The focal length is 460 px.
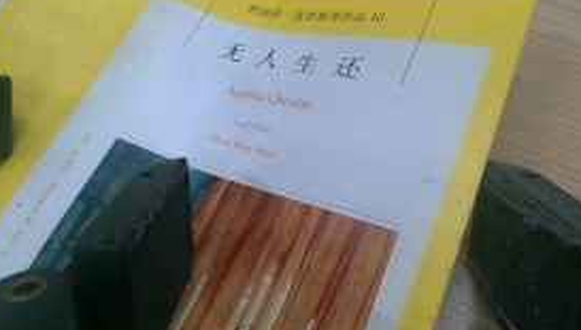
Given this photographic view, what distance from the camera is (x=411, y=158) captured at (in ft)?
0.284

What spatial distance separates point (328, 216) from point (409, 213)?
0.015 m

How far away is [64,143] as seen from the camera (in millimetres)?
132

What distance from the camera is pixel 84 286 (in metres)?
0.062

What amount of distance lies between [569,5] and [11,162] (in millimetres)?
169

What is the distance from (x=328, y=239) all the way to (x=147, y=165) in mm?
50

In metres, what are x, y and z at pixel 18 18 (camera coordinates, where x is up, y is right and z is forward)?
(0.046, -0.086, 0.145)

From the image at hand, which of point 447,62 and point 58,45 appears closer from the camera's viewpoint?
point 447,62

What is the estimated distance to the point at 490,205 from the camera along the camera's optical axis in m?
0.080

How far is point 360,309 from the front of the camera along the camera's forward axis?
7.8 centimetres

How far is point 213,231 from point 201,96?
38mm

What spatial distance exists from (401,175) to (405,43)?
0.100ft

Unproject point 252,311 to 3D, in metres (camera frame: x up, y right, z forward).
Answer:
(-0.026, -0.007, 0.083)

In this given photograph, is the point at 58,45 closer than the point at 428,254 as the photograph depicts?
No

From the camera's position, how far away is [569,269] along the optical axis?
0.205 feet

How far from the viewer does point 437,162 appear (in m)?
0.085

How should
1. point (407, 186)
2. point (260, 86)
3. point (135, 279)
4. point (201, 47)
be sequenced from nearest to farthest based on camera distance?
point (135, 279) → point (407, 186) → point (260, 86) → point (201, 47)

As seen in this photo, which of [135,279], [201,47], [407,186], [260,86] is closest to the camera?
[135,279]

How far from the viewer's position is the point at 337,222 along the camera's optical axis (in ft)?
0.281

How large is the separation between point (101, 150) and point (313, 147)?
0.203 feet

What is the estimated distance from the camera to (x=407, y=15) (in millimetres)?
108

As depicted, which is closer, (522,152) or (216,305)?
(216,305)

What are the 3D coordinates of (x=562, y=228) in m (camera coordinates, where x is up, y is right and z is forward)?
(-0.009, 0.039, 0.066)
